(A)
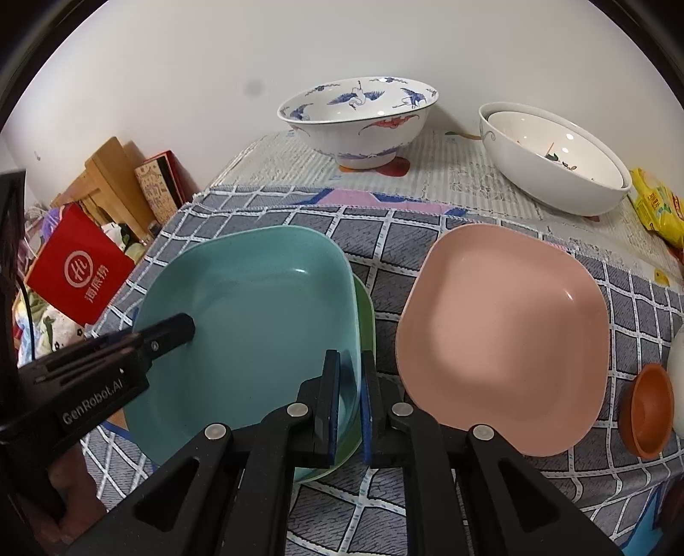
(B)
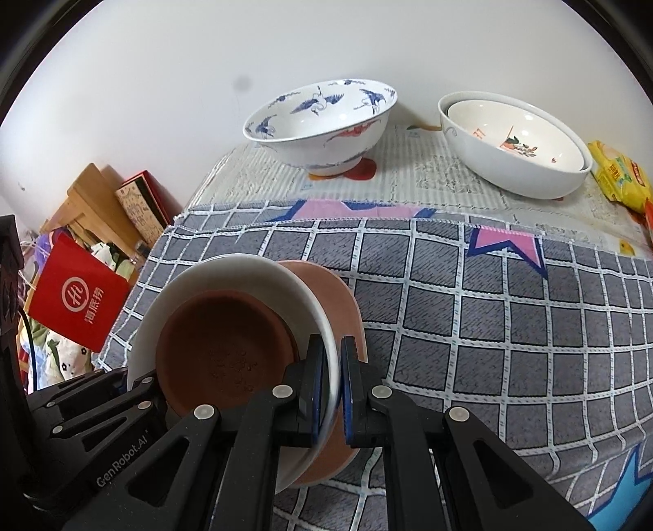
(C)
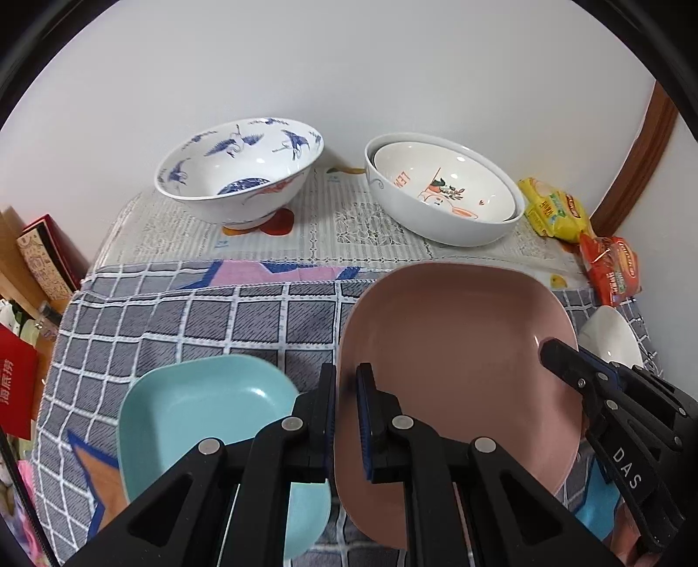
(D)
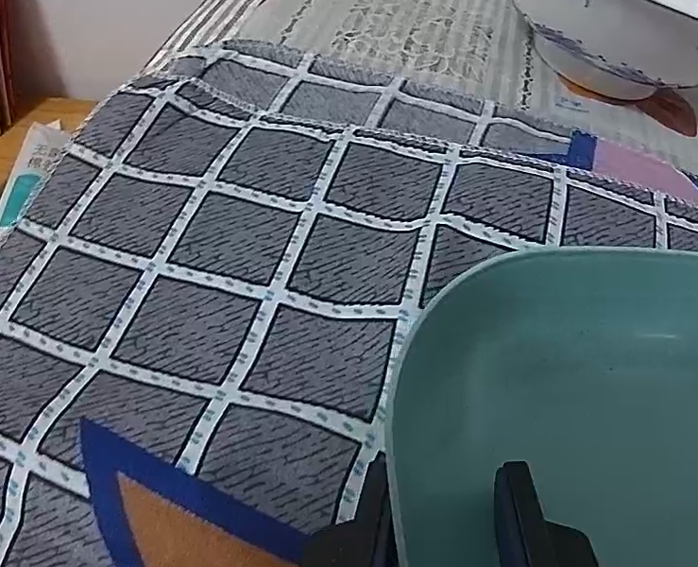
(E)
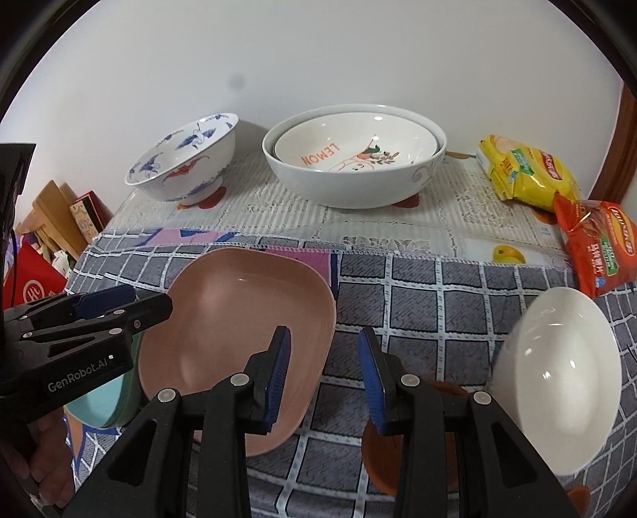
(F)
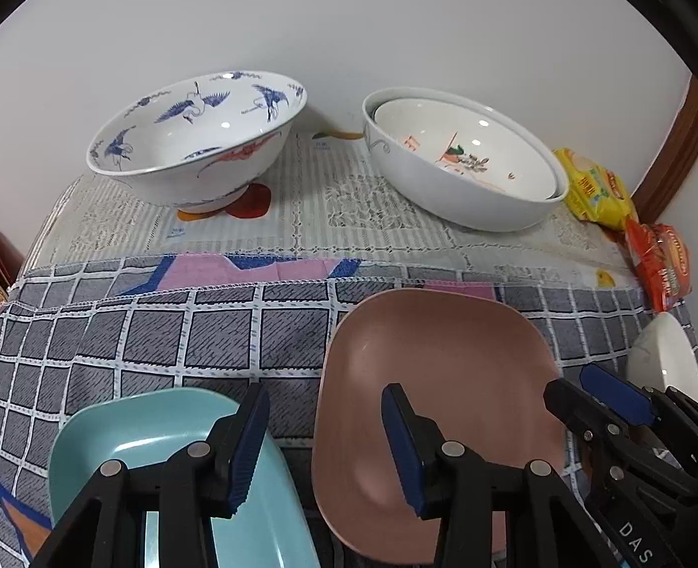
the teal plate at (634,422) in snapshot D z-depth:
14.3 cm.
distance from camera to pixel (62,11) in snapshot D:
45.9 cm.
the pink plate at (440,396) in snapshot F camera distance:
15.6 cm.
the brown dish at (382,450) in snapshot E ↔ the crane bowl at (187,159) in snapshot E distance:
30.0 cm.
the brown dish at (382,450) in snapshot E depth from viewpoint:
10.6 cm.
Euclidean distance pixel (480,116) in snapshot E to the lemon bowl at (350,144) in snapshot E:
20.9 cm.
